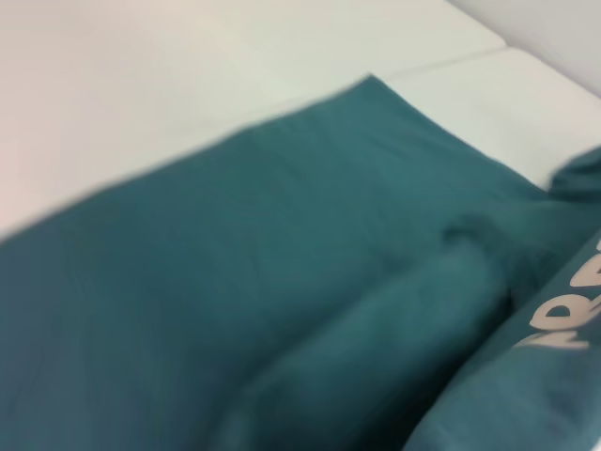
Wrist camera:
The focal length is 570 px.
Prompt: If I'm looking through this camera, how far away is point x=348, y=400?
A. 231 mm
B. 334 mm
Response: B. 334 mm

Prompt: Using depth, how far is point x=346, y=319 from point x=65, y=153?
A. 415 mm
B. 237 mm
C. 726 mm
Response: B. 237 mm

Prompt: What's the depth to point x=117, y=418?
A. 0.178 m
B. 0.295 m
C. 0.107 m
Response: B. 0.295 m

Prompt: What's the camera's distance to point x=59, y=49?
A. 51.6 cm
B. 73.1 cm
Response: A. 51.6 cm

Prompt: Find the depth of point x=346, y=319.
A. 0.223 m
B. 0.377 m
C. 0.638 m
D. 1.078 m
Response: B. 0.377 m

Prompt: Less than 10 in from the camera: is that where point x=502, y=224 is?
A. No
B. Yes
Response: A. No

